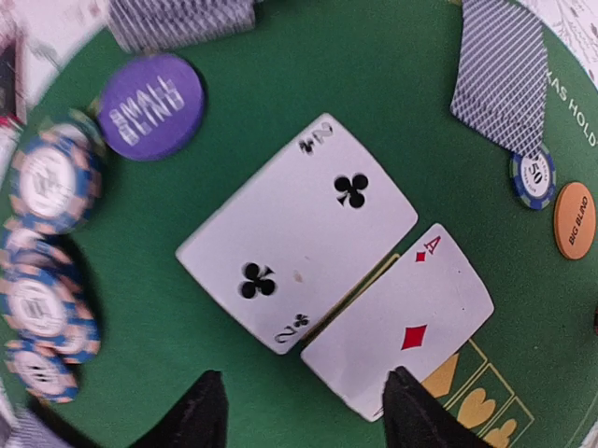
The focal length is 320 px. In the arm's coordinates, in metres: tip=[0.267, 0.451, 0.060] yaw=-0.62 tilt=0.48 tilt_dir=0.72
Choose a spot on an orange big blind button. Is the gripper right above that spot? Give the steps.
Orange big blind button: pixel (574, 219)
Going straight down, the gripper lands at: (295, 348)
Gap right in the image ≈ 0.173 m
Gap up in the image ≈ 0.050 m
Image right, in the arm's axes = (cos(yaw), sin(yaw)) = (cos(-0.62), sin(-0.62)) = (0.814, -0.581)
Image up, in the arm's axes = (-sin(yaw), cos(yaw)) = (0.581, 0.814)
Move = gap right × image right + gap up × image up = 0.173 × (0.814, -0.581) + 0.050 × (0.581, 0.814) = (0.170, -0.060) m
Target = tip + move = (0.267, 0.451) + (0.170, -0.060) = (0.437, 0.391) m
Length of the move = √(0.170² + (-0.060)²) = 0.180 m
Lined up (within 0.02 m)? 0.180 ≥ 0.02, so no
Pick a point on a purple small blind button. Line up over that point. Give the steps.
Purple small blind button: pixel (151, 105)
Going straight down, the gripper lands at: (295, 348)
Gap right in the image ≈ -0.057 m
Gap up in the image ≈ 0.102 m
Image right, in the arm's axes = (cos(yaw), sin(yaw)) = (cos(-0.62), sin(-0.62)) = (0.814, -0.581)
Image up, in the arm's axes = (-sin(yaw), cos(yaw)) = (0.581, 0.814)
Move = gap right × image right + gap up × image up = -0.057 × (0.814, -0.581) + 0.102 × (0.581, 0.814) = (0.013, 0.116) m
Target = tip + move = (0.267, 0.451) + (0.013, 0.116) = (0.280, 0.567) m
Length of the move = √(0.013² + 0.116²) = 0.117 m
Lined up already (within 0.02 m)? 0.117 ≥ 0.02, so no
